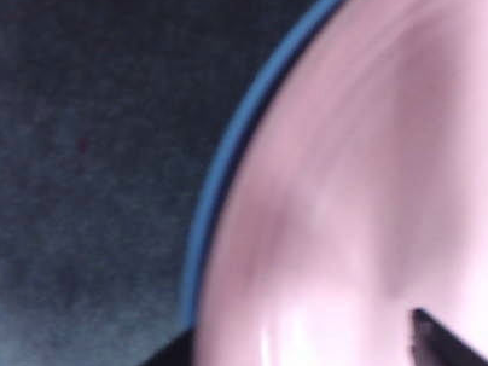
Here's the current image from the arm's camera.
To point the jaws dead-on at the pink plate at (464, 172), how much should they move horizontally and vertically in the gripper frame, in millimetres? 32 millimetres right, 33 millimetres up
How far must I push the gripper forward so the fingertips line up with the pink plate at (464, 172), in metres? 0.011 metres
